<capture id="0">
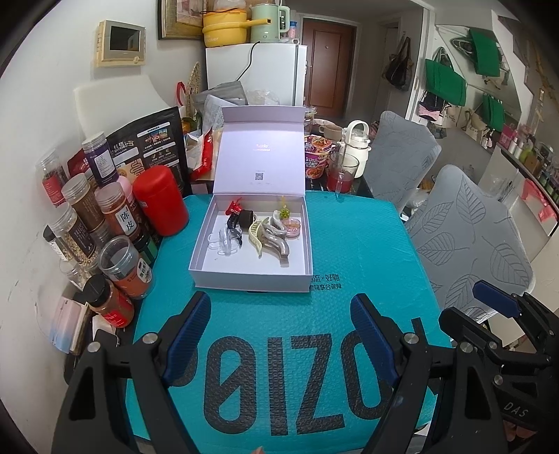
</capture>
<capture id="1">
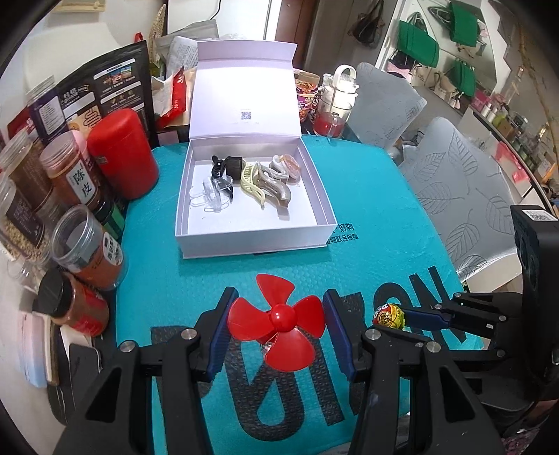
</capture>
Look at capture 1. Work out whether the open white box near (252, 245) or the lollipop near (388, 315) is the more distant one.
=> The open white box.
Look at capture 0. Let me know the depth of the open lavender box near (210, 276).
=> 36.4 cm.
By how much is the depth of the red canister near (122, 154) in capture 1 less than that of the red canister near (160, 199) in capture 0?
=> 15.4 cm.
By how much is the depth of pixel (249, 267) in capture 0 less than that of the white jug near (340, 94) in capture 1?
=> 7.0 cm.
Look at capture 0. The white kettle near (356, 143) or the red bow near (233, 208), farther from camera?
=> The white kettle.
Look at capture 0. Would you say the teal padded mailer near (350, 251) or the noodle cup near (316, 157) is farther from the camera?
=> The noodle cup.
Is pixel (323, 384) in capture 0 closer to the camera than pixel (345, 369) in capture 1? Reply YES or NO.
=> NO.
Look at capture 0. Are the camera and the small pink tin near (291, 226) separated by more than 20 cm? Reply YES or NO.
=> YES.
